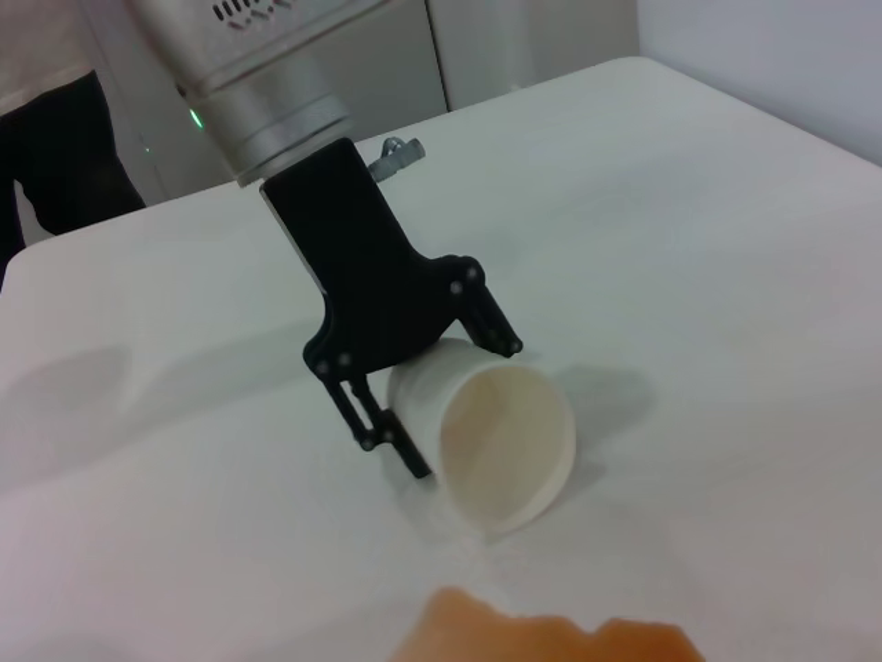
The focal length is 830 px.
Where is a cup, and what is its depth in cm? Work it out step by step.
Position in the image: (503, 448)
Opposite edges: (439, 340), (545, 510)
Apparent span = sqrt((545 - 439)^2 + (510 - 340)^2) = 200 px
Actual span: about 9.2 cm
Depth = focal length * actual span / apparent span = 830 * 9.2 / 200 = 38.2 cm
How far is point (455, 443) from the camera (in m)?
0.38
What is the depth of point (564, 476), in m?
0.39
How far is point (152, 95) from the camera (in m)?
1.28
